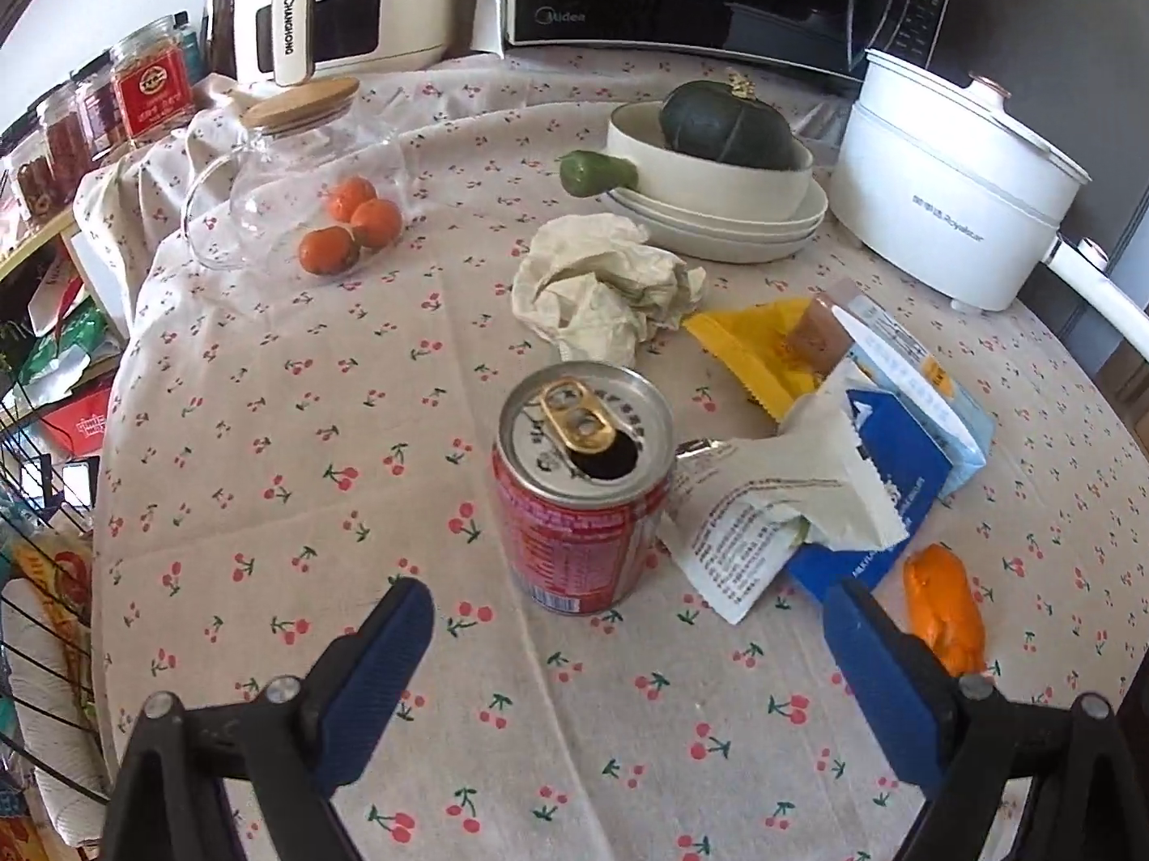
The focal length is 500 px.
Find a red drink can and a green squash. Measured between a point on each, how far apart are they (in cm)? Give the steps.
Red drink can: pixel (582, 460), depth ≈ 12.6 cm
Green squash: pixel (708, 120), depth ≈ 27.4 cm
Difference in the image plane ≈ 22.9 cm
Depth difference = 27.4 - 12.6 = 14.8 cm
Total distance = √(difference in the image plane² + depth difference²) = √(22.9² + 14.8²) = 27.3 cm
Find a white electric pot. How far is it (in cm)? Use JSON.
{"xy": [942, 182], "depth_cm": 28.1}
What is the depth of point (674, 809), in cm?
14.0
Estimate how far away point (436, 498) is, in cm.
20.2
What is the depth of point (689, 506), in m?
0.191
